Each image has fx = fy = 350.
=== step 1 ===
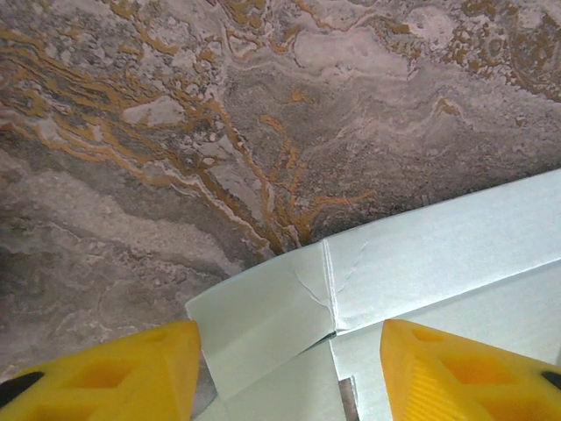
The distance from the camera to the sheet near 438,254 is 0.121 m.
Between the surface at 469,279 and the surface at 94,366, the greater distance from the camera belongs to the surface at 469,279.
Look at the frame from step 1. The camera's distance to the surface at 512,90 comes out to 0.124 m.
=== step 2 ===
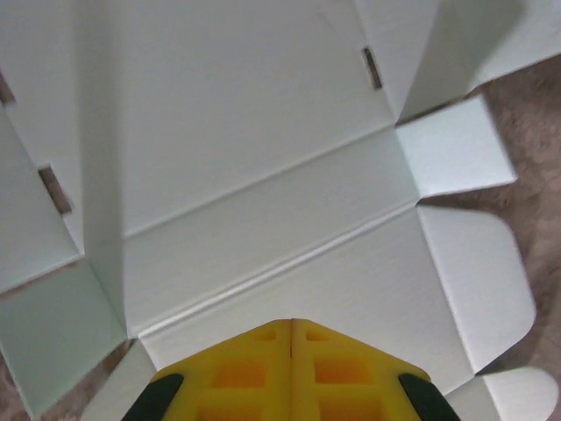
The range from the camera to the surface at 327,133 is 0.158 m.
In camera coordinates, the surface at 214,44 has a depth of 0.145 m.
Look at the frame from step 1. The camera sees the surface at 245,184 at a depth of 0.108 m.
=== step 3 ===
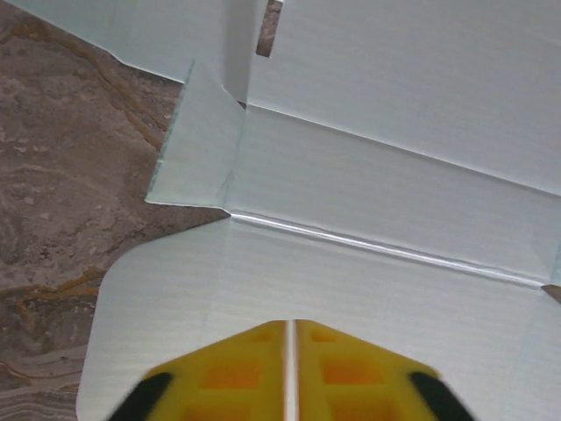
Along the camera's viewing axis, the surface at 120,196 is 0.120 m out.
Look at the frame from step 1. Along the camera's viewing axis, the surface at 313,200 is 0.114 m out.
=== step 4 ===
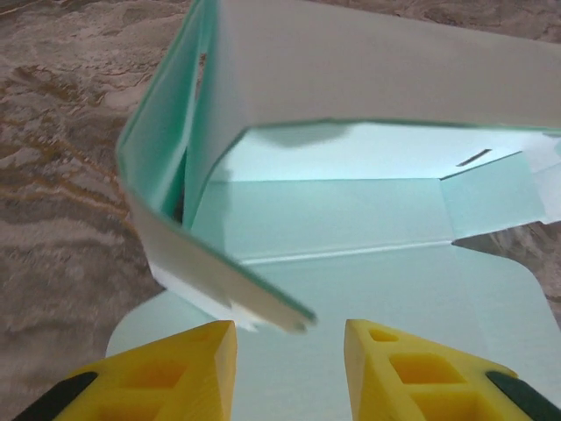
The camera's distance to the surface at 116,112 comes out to 0.170 m.
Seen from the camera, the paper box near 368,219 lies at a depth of 0.188 m.
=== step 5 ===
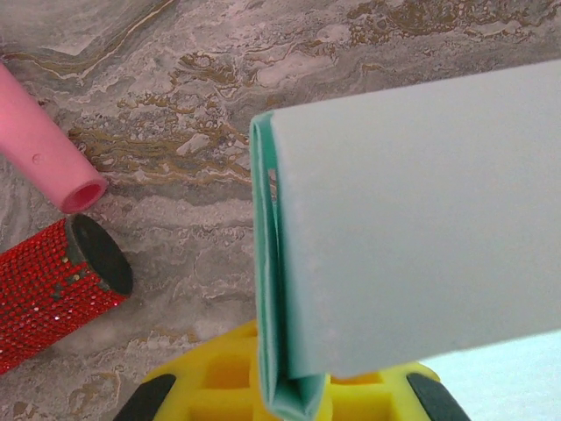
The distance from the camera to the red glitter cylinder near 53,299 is 0.114 m.
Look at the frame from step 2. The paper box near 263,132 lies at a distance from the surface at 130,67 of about 0.060 m.
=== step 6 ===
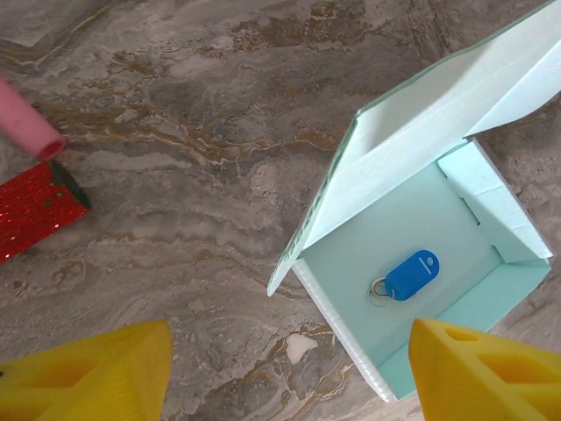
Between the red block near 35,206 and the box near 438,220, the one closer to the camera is the red block.
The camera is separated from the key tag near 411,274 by 0.250 m.
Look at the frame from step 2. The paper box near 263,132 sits 0.152 m from the camera.
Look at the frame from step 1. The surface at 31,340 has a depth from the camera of 0.101 m.
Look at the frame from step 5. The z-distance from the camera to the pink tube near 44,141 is 0.142 m.
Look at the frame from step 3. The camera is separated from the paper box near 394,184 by 0.136 m.
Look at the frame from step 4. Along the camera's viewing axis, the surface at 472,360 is 0.067 m out.
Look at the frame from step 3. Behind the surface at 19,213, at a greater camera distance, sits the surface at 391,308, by 0.027 m.
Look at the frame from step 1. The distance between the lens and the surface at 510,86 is 0.124 m.
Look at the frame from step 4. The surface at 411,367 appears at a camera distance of 0.070 m.
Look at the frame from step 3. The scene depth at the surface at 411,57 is 0.132 m.
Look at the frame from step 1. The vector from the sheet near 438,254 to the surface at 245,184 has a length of 0.072 m.
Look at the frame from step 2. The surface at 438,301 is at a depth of 0.178 m.
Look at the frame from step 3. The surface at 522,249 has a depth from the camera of 0.149 m.
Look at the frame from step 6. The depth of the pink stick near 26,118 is 0.214 m.
